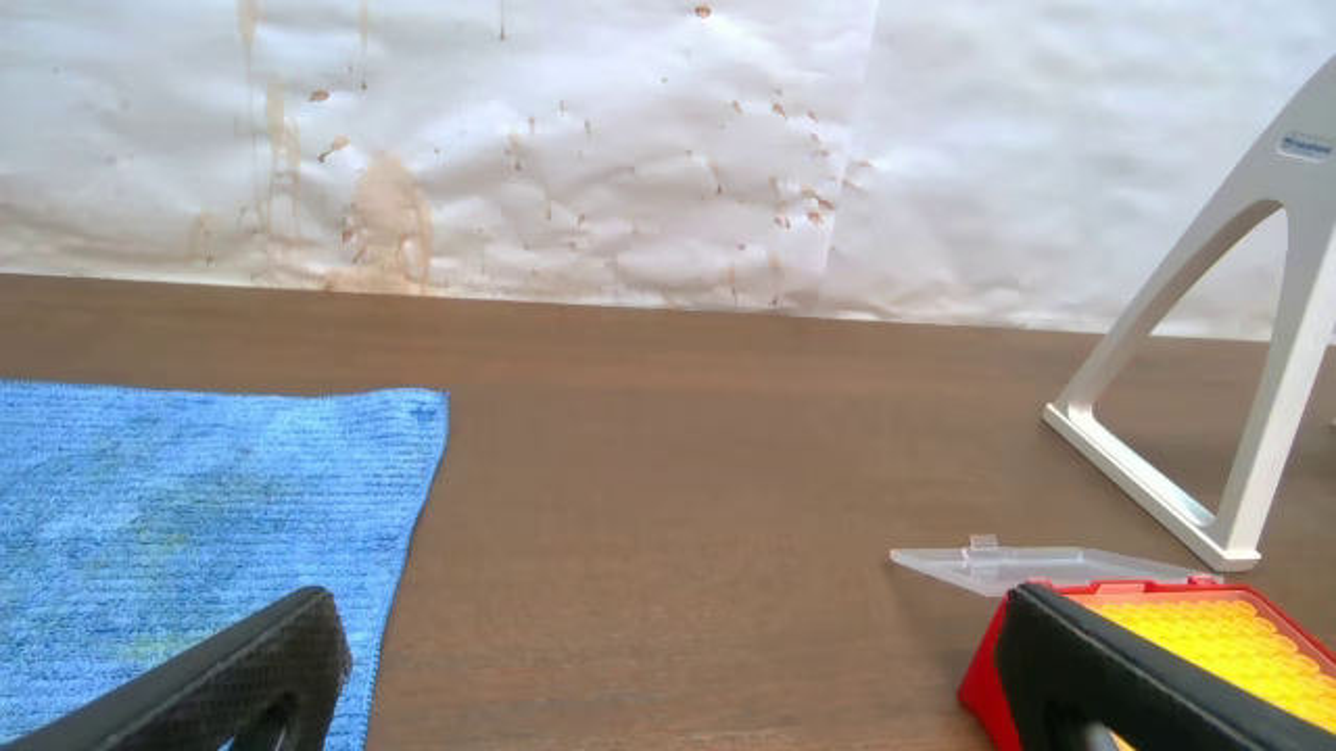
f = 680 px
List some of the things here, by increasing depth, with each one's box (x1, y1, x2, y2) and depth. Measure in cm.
- blue towel: [0, 382, 449, 749], 32.1 cm
- white plastic stand: [1044, 58, 1336, 572], 36.3 cm

